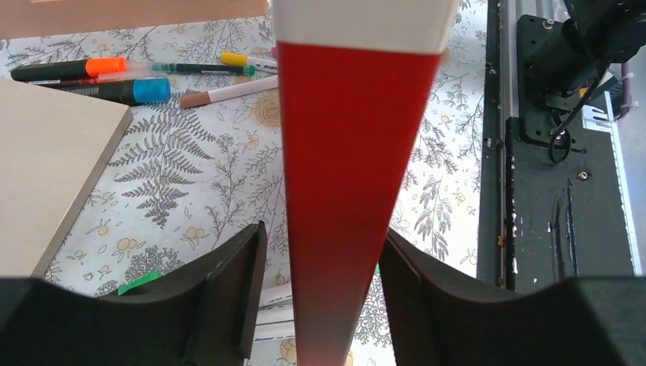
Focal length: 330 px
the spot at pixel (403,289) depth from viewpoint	9.9 cm
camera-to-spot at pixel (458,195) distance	34.0 cm
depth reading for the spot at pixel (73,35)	38.0 cm
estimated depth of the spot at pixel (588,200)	34.5 cm
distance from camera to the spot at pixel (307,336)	13.7 cm
